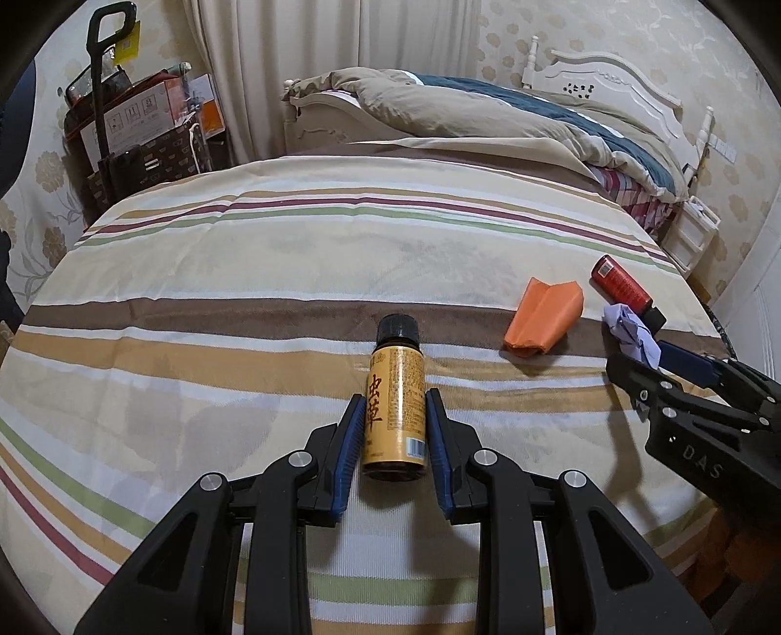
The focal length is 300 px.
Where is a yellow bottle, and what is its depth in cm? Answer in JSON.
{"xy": [396, 405], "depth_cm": 10.6}
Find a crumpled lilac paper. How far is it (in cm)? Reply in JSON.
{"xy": [632, 332], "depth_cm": 13.5}
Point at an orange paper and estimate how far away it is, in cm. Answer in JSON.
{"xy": [544, 315], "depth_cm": 14.3}
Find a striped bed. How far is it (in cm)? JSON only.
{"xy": [293, 254], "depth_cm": 19.1}
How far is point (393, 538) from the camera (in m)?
0.092
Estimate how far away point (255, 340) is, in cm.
14.5
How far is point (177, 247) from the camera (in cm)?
19.7
